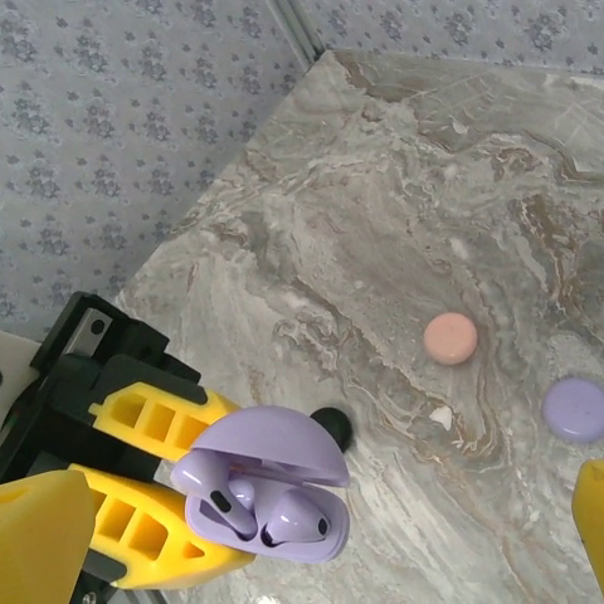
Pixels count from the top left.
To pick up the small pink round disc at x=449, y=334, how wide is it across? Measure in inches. 1.9 in
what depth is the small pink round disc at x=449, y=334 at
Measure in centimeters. Approximately 44.9 cm.
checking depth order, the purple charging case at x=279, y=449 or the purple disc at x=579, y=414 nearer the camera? Closer: the purple charging case
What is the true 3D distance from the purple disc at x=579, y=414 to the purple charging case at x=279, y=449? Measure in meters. Looks like 0.314 m.
